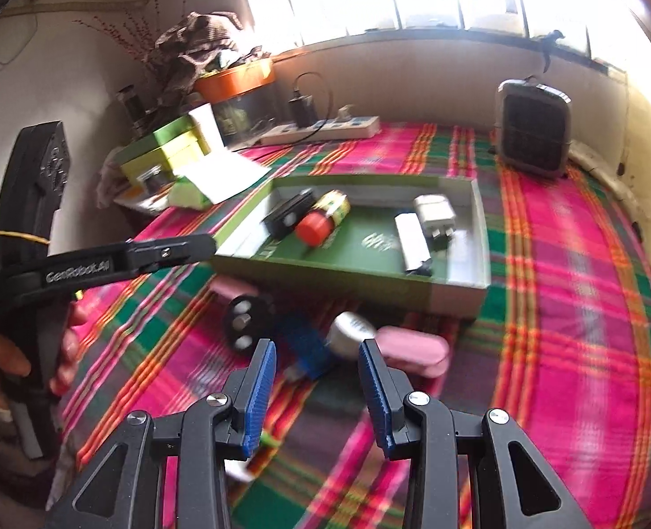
1. please estimate depth for the shallow green box at column 360, row 277
a) 18.6 cm
b) 29.3 cm
a
2. How far does the camera sit from pixel column 393, row 359?
a) 21.4 cm
b) 15.2 cm
c) 30.1 cm
d) 42.3 cm
b
3. At what distance from the camera does pixel column 207, row 159 appear?
a) 140.5 cm
b) 42.5 cm
c) 255.7 cm
d) 77.2 cm
b
